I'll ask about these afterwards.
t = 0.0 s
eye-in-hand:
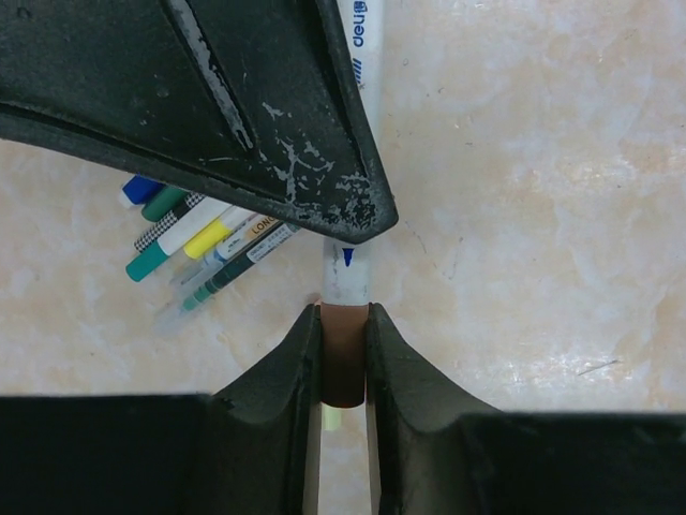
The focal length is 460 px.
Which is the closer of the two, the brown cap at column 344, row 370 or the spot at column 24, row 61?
the spot at column 24, row 61
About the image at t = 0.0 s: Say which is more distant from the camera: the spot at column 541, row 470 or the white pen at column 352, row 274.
the white pen at column 352, row 274
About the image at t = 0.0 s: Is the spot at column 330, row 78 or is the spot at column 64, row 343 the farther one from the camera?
the spot at column 64, row 343
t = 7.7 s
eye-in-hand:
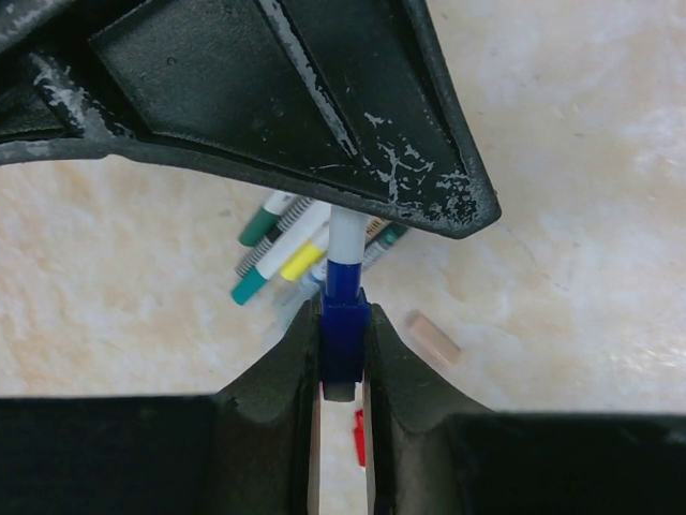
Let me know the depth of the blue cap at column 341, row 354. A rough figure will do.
about 121 millimetres
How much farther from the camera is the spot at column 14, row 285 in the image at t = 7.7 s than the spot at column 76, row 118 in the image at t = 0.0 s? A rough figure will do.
350 millimetres
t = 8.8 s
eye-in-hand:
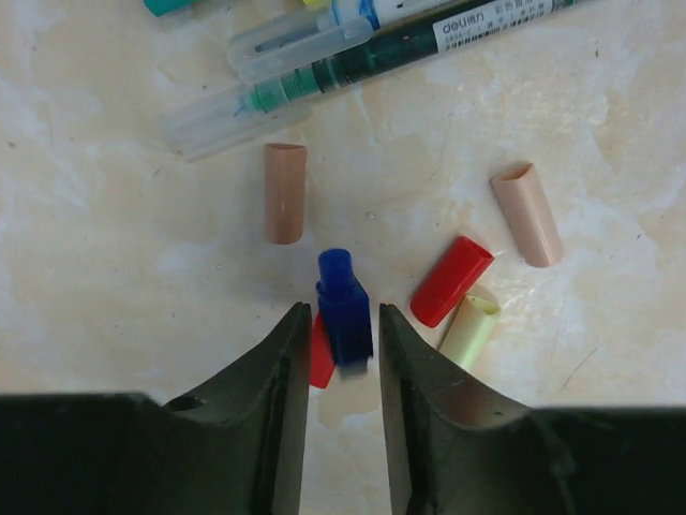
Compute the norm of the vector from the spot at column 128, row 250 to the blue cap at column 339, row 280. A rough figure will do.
about 92 millimetres
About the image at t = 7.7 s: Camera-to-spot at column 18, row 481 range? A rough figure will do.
about 31 millimetres
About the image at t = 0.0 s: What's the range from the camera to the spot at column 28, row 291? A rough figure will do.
about 315 millimetres
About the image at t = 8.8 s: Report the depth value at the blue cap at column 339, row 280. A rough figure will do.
about 116 millimetres
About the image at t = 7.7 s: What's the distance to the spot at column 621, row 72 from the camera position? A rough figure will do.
about 186 millimetres
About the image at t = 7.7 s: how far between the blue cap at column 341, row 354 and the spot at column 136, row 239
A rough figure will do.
about 266 millimetres
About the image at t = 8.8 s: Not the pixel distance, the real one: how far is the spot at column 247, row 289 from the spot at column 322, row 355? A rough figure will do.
about 36 millimetres
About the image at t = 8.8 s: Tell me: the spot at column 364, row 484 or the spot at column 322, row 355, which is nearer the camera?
the spot at column 322, row 355
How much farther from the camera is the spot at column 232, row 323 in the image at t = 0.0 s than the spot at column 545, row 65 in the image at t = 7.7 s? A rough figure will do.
84 millimetres
